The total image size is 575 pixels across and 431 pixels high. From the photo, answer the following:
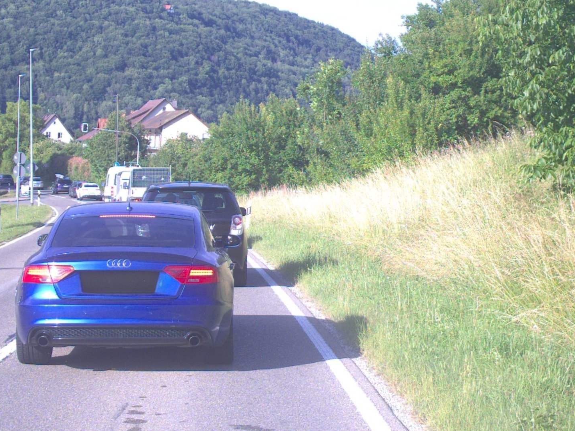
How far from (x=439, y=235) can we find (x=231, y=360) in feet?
32.9

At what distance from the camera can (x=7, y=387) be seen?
10.4 metres

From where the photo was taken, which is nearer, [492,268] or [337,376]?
[337,376]

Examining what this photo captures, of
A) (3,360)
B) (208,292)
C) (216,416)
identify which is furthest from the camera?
(3,360)

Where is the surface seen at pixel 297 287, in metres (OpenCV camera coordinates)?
(0.15, 1.10, 21.24)

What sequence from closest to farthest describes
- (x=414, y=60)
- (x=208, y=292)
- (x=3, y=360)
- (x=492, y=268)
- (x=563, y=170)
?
1. (x=208, y=292)
2. (x=3, y=360)
3. (x=492, y=268)
4. (x=563, y=170)
5. (x=414, y=60)

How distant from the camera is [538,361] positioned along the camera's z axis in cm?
1016

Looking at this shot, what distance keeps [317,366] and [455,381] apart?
212cm

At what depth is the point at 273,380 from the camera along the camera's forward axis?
1082 cm

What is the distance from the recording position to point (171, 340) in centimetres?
1065

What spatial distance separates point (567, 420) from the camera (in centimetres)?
787

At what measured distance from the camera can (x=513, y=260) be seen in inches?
604

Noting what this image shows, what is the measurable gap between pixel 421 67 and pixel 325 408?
43939 millimetres

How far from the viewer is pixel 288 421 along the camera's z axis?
29.2 ft

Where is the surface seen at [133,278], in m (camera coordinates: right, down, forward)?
(-1.21, 0.49, 10.69)

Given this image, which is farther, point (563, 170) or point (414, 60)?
point (414, 60)

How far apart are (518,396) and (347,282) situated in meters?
10.5

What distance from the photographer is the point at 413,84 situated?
177 feet

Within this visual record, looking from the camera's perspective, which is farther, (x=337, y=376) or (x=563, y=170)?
(x=563, y=170)

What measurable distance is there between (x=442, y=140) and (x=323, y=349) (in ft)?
105

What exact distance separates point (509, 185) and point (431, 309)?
14612mm

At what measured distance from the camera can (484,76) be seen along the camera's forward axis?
51.7m

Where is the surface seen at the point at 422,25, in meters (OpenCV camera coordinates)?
(5.70, -7.97, 57.88)
